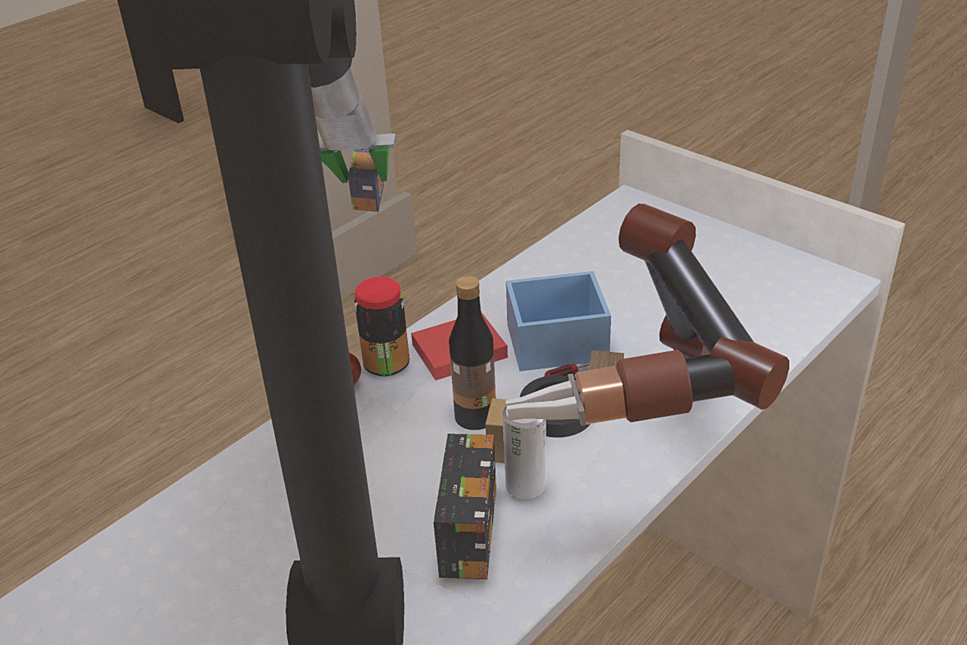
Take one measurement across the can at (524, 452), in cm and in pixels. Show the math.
True size ≈ 5.2 cm
Edges: (504, 453), (546, 452)
Size in pixels = √((546 - 504)² + (453 - 452)²) = 42 px
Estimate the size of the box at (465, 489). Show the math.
True size ≈ 17.5 cm
Edges: (457, 578), (471, 434)
Size in pixels = √((471 - 457)² + (578 - 434)²) = 145 px
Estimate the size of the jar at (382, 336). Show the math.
True size ≈ 15.0 cm
Edges: (375, 276), (388, 375)
Size in pixels = √((388 - 375)² + (375 - 276)²) = 100 px
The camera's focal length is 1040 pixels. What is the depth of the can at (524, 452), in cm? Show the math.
Distance = focal length × true size / size in pixels = 1040 × 5.2 / 42 = 128.8 cm
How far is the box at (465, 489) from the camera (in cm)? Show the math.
Distance = focal length × true size / size in pixels = 1040 × 17.5 / 145 = 125.5 cm
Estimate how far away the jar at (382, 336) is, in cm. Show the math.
Distance = focal length × true size / size in pixels = 1040 × 15.0 / 100 = 156.0 cm
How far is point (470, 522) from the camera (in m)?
1.192
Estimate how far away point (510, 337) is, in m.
1.622
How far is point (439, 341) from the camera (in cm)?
158.3
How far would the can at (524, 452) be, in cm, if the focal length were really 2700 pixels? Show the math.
Distance = focal length × true size / size in pixels = 2700 × 5.2 / 42 = 334.3 cm
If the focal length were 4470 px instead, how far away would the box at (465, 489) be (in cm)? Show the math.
Distance = focal length × true size / size in pixels = 4470 × 17.5 / 145 = 539.5 cm
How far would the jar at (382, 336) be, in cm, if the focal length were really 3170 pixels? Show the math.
Distance = focal length × true size / size in pixels = 3170 × 15.0 / 100 = 475.5 cm
